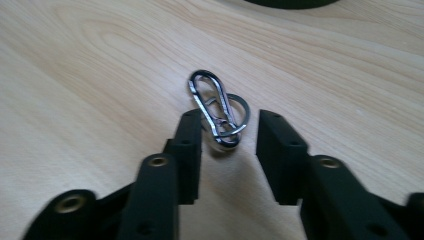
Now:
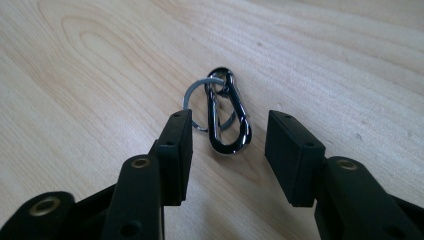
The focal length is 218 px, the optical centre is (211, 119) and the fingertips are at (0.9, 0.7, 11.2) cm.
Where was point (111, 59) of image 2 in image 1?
[133, 54]
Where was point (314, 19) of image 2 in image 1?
[306, 33]
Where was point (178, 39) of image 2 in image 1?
[199, 41]
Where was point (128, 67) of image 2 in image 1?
[151, 60]
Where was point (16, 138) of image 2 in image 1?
[14, 126]
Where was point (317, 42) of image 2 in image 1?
[312, 47]
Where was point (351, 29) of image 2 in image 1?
[334, 40]
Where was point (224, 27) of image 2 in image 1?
[239, 35]
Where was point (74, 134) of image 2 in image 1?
[90, 119]
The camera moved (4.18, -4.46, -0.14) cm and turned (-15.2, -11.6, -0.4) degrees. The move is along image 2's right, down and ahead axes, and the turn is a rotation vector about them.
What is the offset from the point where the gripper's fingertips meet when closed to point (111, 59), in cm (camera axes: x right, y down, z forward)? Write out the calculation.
In image 1: (133, 54)
Lens distortion: small
Corrected for the turn = (133, 54) rotated by (15.2, 11.6, 0.4) degrees = (175, -11)
Shift in y = -11 - 59 = -70 px
Pixels from centre = -11 - 119 = -130 px
Depth = (focal length · move down - pixels from centre · move ahead) / shift = (218 · (-4.46) - (-130) · (-0.14)) / (-70) = (-972.28 - 18.2) / (-70) = -990.48 / (-70) = 14.1 cm
Right of the camera = (x - centre x) · depth / focal length = (111 - 211) · 14.1 / 218 = -6.5 cm
Down from the camera = (y - centre y) · depth / focal length = (59 - 119) · 14.1 / 218 = -3.9 cm
Offset = (right, down, depth) - fingertips = (-6.5, -3.9, 14.1) - (0.9, 0.7, 11.2) = (-7.4, -4.6, 2.9) cm
Would the fingertips close on that exact spot? no
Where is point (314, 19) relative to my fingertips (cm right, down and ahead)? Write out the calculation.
In image 1: (306, 33)
Lens distortion: small
Corrected for the turn = (306, 33) rotated by (15.2, 11.6, 0.4) degrees = (390, -62)
Shift in y = -62 - 19 = -81 px
Pixels from centre = -62 - 119 = -181 px
Depth = (focal length · move down - pixels from centre · move ahead) / shift = (218 · (-4.46) - (-181) · (-0.14)) / (-81) = (-972.28 - 25.34) / (-81) = -997.62 / (-81) = 12.3 cm
Right of the camera = (x - centre x) · depth / focal length = (314 - 211) · 12.3 / 218 = 5.8 cm
Down from the camera = (y - centre y) · depth / focal length = (19 - 119) · 12.3 / 218 = -5.6 cm
Offset = (right, down, depth) - fingertips = (5.8, -5.6, 12.3) - (0.9, 0.7, 11.2) = (4.9, -6.3, 1.1) cm
Would the fingertips close on that exact spot? no
